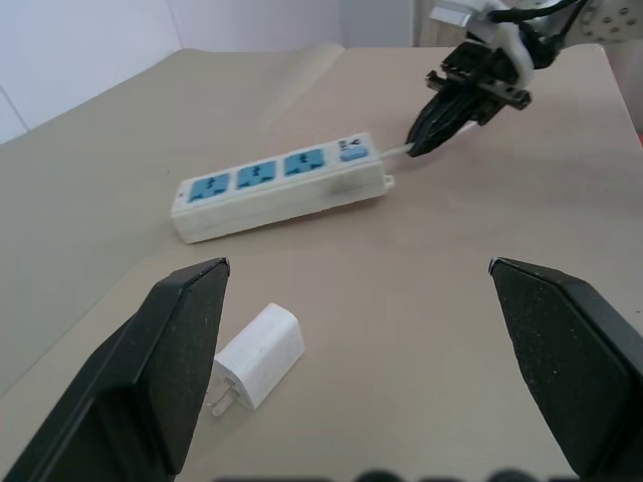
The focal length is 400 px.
Q1. Given 0.13 metres, is the charger seen at 260,356 nearer the camera than that? True or false?
A1. false

Q2. Given 0.43 metres, is pixel 169,40 nearer the camera than that? True or false?
A2. false

Q3. Given 0.6 metres, is pixel 380,260 nearer the camera than that? True or false?
A3. true

Q4. Given 0.05 metres, is pixel 587,431 nearer the camera than that? True or false?
A4. false

Q5. Given 0.15 metres, is pixel 311,233 nearer the camera than that? True or false?
A5. false

Q6. Given 0.1 metres, is pixel 9,383 nearer the camera than that? True or false?
A6. false

